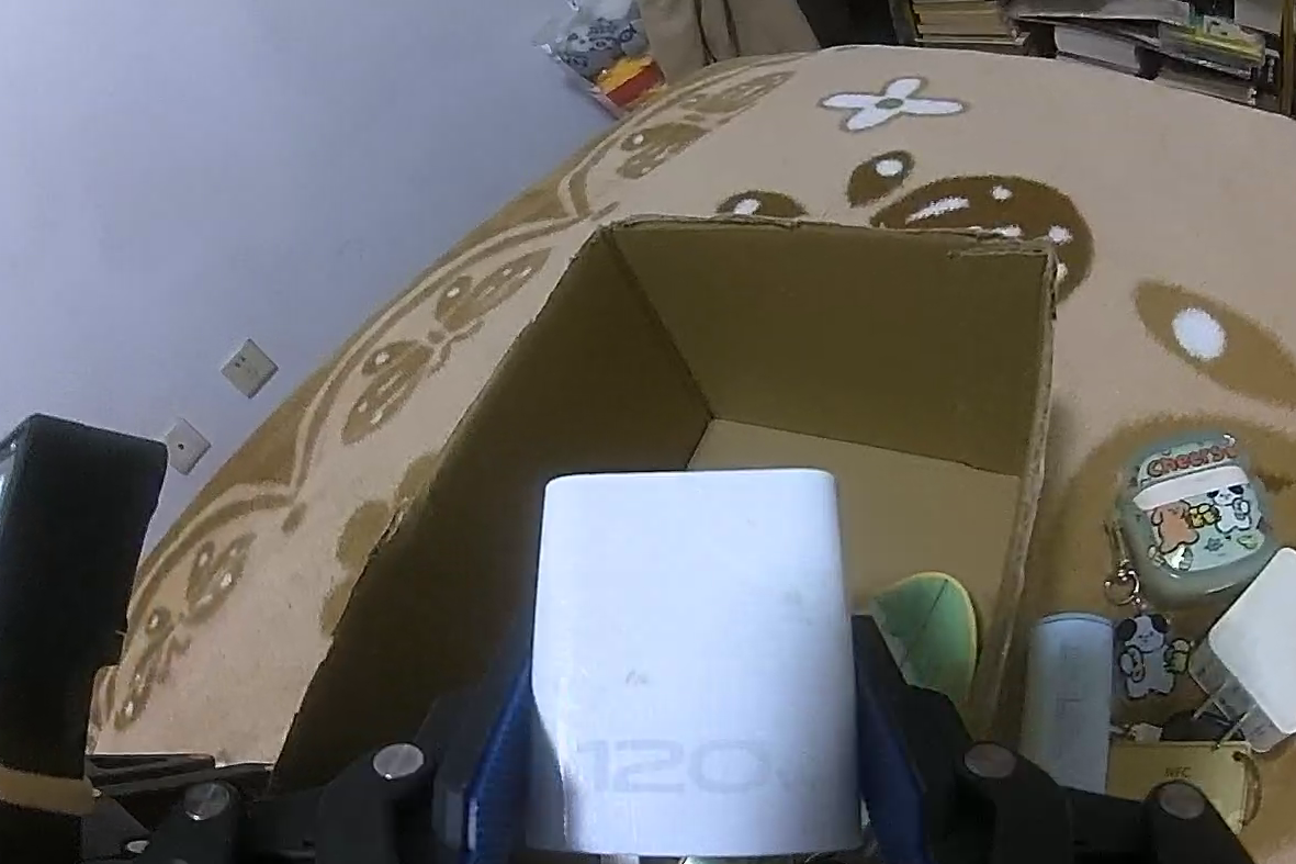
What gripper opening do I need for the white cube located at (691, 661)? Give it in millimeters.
Approximately 48 mm.
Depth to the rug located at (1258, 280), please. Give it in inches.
8.7 in or so.
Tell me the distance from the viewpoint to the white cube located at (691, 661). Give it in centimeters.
I'd estimate 9.5 cm.
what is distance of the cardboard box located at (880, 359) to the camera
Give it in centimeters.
I'd estimate 20.7 cm.
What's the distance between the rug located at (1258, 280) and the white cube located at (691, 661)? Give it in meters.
~0.307 m
